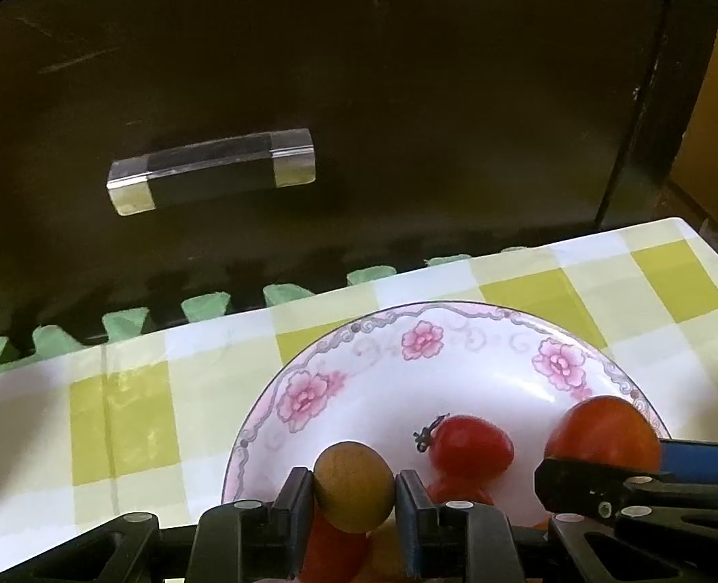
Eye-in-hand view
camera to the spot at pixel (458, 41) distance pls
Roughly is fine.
Approx. 0.21 m
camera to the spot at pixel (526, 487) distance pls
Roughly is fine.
Approx. 0.20 m
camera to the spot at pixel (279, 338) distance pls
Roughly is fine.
Approx. 0.26 m
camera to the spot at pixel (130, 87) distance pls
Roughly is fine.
Approx. 0.19 m
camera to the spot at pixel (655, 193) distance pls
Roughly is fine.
Approx. 0.30 m
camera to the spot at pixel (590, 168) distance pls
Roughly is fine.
Approx. 0.27 m
